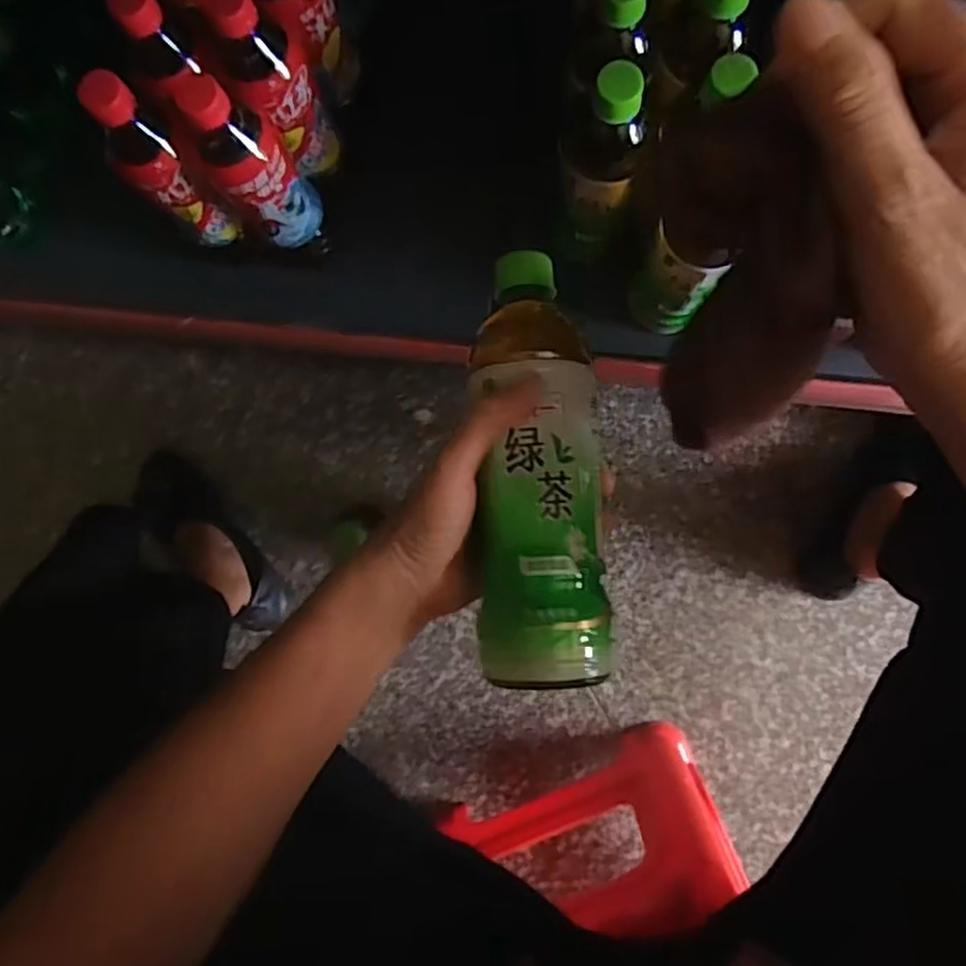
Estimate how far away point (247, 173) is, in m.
0.519
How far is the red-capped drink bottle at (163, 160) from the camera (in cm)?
54.6
